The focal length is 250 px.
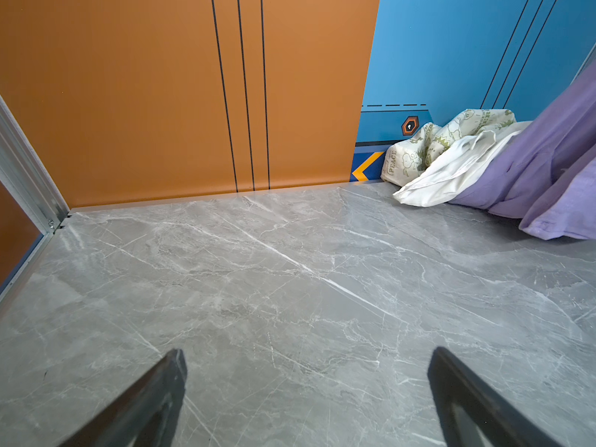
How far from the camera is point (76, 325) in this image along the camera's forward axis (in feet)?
1.051

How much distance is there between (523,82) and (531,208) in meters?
0.364

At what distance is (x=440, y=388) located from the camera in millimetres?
88

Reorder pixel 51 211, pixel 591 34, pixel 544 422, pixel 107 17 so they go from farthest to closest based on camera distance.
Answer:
pixel 591 34 > pixel 51 211 > pixel 107 17 > pixel 544 422

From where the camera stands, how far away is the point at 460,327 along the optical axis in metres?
0.324

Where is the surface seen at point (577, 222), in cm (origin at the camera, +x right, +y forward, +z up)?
(44.5, 37.5, 0.2)

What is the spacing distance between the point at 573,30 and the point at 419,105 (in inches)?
14.69

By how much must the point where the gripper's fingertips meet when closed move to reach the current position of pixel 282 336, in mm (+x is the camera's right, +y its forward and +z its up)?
(-23, 219, -81)

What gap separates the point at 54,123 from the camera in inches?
16.80

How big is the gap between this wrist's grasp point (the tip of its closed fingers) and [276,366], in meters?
0.221

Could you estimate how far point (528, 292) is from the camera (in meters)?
0.367

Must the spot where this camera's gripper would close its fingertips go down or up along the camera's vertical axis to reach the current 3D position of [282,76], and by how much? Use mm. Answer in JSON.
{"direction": "up", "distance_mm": 299}

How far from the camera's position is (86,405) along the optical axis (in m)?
0.261

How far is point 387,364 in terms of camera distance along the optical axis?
0.290m

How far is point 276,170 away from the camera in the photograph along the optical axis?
0.565m

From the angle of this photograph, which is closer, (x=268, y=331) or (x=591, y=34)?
(x=268, y=331)

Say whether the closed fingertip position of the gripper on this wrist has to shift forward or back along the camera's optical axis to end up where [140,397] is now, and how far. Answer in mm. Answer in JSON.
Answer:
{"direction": "back", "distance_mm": 24}

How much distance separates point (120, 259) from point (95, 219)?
122 millimetres

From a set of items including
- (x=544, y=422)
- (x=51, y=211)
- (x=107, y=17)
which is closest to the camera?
(x=544, y=422)

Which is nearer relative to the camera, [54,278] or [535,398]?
[535,398]

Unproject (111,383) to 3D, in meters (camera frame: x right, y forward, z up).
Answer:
(-0.193, 0.275, -0.157)

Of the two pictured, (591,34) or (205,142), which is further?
(591,34)

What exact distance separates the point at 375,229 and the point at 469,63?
0.404 m

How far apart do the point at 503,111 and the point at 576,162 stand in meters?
0.200

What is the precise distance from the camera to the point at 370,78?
49.0cm

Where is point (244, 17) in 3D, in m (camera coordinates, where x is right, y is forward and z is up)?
(-0.083, 0.394, 0.303)

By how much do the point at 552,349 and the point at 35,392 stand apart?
590 mm
